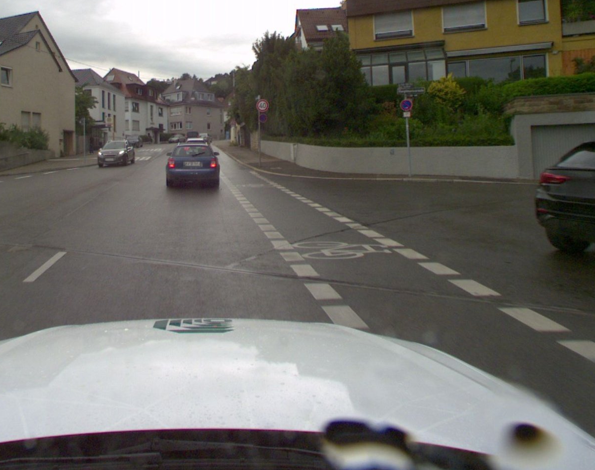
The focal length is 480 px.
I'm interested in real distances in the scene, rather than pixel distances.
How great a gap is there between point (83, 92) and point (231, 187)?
37912 millimetres

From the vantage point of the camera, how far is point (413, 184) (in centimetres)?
1746

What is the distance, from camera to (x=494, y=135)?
2109 cm

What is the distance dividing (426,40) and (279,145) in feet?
32.2

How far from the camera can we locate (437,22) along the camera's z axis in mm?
25341

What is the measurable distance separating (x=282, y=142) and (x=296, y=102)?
4.75 metres

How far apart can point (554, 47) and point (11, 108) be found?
3190 cm

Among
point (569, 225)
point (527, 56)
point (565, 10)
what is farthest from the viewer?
point (527, 56)

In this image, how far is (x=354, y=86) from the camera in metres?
21.6

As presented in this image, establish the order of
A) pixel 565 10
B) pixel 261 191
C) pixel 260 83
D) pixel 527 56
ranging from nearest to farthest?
pixel 261 191, pixel 565 10, pixel 527 56, pixel 260 83

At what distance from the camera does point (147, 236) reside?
7.50m

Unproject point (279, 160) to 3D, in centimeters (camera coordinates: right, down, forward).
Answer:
(-104, -401, 2692)

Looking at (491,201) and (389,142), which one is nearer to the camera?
(491,201)

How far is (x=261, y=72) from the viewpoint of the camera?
31.1 meters

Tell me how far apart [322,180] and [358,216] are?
8.07 m

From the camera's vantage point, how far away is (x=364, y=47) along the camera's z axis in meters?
26.1

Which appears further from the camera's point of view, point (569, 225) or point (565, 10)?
point (565, 10)

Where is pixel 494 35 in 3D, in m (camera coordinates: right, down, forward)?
(9.49, -9.74, 25.07)

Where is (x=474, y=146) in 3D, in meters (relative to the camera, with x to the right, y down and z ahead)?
(6.71, -3.57, 20.66)

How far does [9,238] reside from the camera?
7.09m

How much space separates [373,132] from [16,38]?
27.5 m

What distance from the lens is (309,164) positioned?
22.7m

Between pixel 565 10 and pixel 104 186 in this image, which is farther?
pixel 565 10
